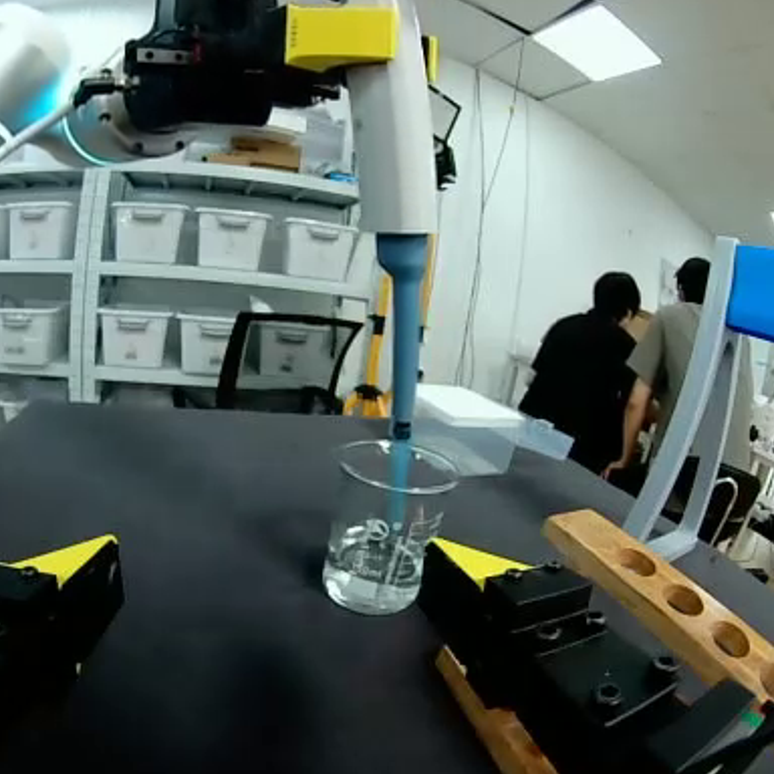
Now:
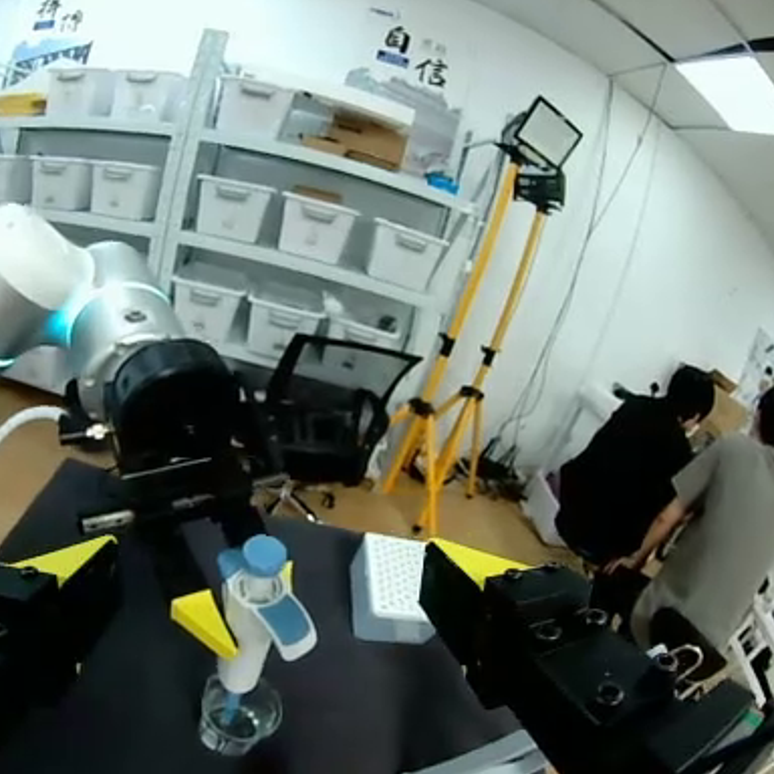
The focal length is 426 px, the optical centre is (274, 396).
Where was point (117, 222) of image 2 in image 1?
[38, 263]
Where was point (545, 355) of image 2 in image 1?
[468, 330]
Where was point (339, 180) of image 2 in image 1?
[245, 199]
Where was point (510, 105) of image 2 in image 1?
hidden
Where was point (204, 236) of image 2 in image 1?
[124, 263]
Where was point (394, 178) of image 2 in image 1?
[296, 178]
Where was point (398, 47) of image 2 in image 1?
hidden
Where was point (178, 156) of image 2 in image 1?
[92, 188]
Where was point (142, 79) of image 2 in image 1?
hidden
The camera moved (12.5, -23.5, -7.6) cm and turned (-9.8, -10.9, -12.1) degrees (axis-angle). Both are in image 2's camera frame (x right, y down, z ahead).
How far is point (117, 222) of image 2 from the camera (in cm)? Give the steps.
Match in image 1: (38, 263)
Lens distortion: too large to triangulate
Depth ~ 153.9 cm
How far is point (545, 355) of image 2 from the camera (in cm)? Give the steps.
Match in image 1: (468, 330)
Lens distortion: too large to triangulate
Depth ~ 211.5 cm
